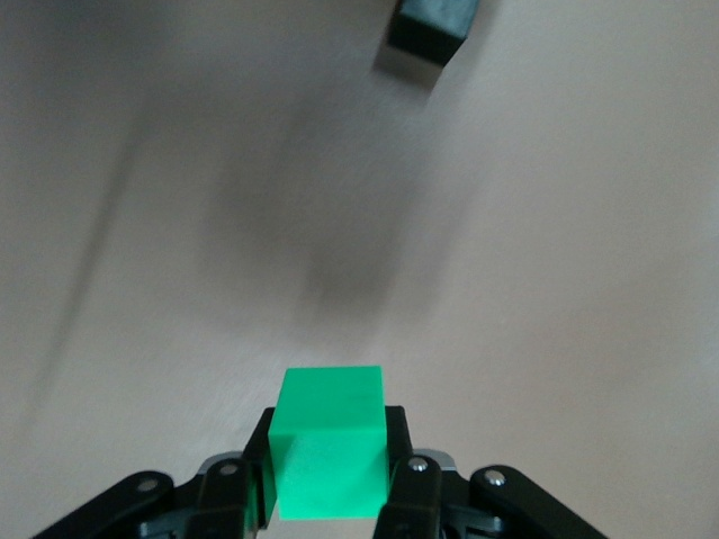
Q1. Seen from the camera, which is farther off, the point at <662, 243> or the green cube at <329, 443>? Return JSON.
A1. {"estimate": "point at <662, 243>"}

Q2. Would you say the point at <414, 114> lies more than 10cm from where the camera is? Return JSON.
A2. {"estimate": true}

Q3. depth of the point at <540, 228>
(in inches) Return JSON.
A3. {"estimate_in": 9.9}

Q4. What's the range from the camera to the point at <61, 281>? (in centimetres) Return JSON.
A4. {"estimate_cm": 22.4}

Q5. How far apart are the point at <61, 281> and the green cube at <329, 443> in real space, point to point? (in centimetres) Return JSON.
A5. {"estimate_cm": 18.2}

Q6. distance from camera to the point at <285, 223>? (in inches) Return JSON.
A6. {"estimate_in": 9.3}

